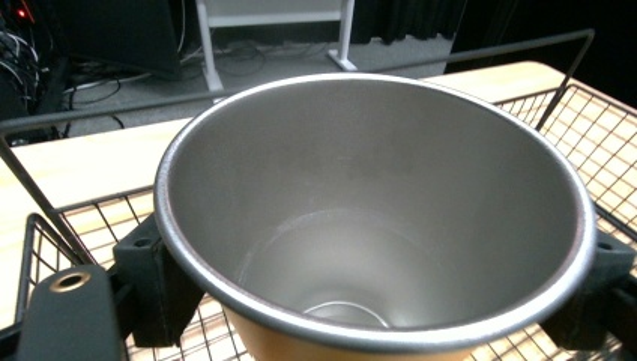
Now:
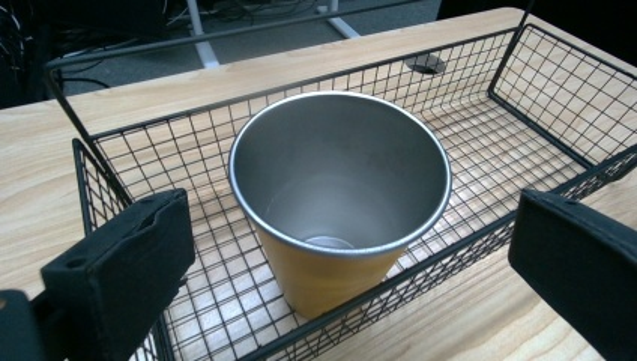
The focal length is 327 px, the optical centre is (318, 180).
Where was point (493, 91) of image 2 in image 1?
hidden
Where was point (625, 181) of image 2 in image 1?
out of view
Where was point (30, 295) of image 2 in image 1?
out of view
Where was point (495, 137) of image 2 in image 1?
hidden
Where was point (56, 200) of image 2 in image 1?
[16, 271]
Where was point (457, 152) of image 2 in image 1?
hidden
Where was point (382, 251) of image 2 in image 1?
moved
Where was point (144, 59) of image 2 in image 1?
[156, 93]
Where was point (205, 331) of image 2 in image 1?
out of view
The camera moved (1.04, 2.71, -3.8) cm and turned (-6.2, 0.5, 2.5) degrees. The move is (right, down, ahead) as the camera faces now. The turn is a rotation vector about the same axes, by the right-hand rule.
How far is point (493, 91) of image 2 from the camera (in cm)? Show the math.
Match in image 1: hidden, so can't triangulate
Depth ≈ 35.2 cm
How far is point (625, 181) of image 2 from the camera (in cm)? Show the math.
Match in image 1: out of view, so can't triangulate
Depth ≈ 28.3 cm
